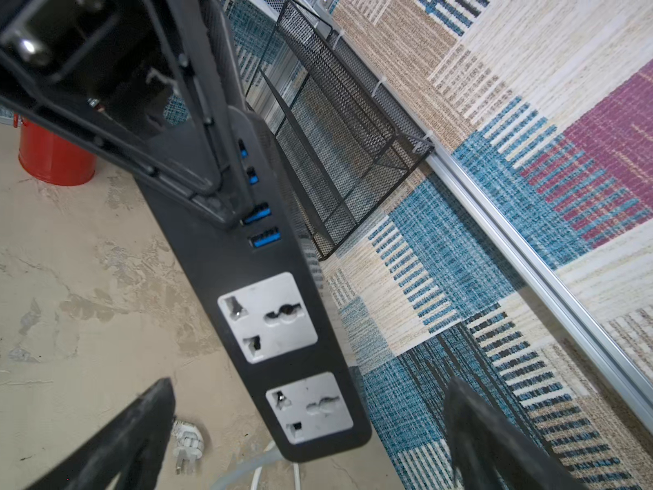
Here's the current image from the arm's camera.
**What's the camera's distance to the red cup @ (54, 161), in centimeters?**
The depth is 38.3 cm.

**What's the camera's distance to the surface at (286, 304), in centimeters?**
The depth is 12.4 cm.

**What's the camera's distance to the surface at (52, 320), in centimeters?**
The depth is 31.5 cm.

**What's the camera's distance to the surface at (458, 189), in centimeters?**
The depth is 42.9 cm.

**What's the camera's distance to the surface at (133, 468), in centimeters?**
The depth is 7.7 cm.

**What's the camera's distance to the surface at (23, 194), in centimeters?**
The depth is 36.9 cm.

